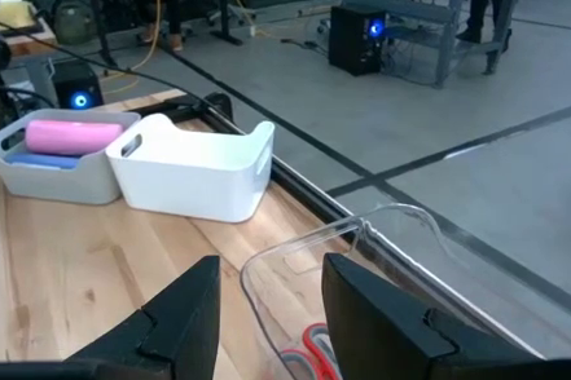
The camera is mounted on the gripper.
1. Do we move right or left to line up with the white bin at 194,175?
left
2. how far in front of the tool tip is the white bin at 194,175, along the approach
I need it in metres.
0.381
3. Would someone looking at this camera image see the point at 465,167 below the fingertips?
no
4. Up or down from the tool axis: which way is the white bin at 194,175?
down
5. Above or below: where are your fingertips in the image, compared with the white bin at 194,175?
below
